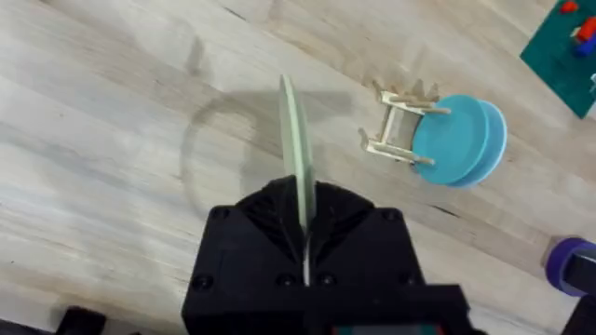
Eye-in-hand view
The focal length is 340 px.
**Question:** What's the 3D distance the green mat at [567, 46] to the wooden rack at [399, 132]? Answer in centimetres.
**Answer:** Straight line: 29.7 centimeters.

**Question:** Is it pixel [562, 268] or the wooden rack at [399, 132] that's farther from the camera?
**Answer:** Pixel [562, 268] is deeper.

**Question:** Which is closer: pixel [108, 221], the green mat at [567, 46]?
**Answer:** Going with pixel [108, 221].

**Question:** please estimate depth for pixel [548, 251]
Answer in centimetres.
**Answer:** About 57.8 centimeters.

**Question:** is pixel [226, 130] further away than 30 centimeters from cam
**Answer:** Yep

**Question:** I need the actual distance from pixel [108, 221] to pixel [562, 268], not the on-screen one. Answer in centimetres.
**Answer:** Roughly 68.4 centimeters.

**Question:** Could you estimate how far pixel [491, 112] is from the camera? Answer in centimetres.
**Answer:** About 39.8 centimeters.

